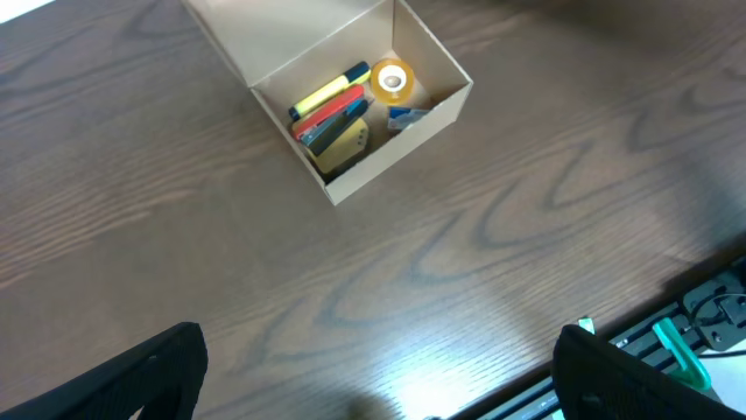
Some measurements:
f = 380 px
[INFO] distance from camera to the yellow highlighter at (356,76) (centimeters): 47
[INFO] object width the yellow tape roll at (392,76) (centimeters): 6
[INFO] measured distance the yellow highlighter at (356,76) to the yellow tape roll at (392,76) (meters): 0.05
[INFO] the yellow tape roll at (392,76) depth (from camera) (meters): 0.49
